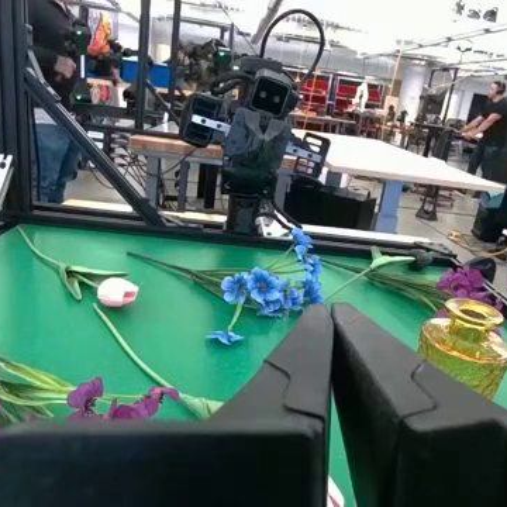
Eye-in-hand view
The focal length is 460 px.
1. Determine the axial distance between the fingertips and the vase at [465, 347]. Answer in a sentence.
The vase at [465, 347] lies ahead of the gripper tips, along the gripper axis, by 209 mm.
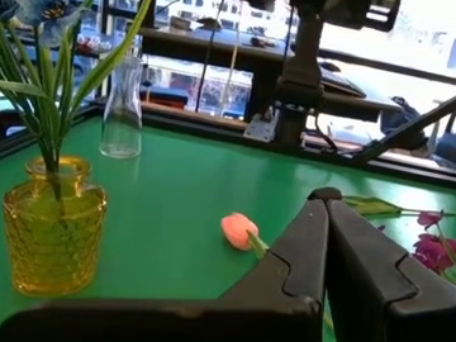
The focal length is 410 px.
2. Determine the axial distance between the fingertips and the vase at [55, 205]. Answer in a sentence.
The vase at [55, 205] lies ahead of the gripper tips, along the gripper axis, by 172 mm.
